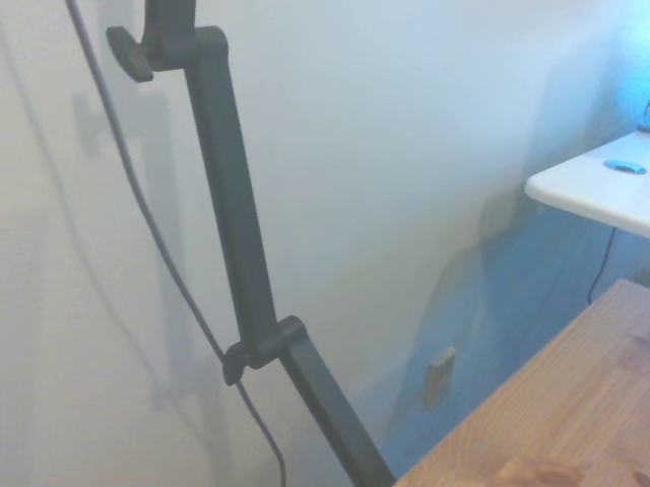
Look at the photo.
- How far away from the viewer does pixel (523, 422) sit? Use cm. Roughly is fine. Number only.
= 47
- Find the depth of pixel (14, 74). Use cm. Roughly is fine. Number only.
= 43
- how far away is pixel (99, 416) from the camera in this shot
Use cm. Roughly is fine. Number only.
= 59
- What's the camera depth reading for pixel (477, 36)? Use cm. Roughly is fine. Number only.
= 85
